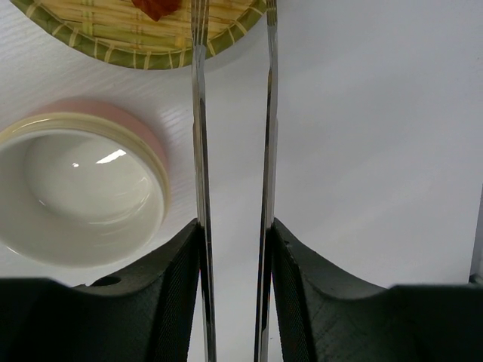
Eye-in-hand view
Operator: Should you shift left or right to be lined up with the woven plate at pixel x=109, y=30?
Robot: left
Operator: If the gripper moves 2 inches in the direction it points, is it still short of the woven plate, or not? (yes/no)
Robot: Yes.
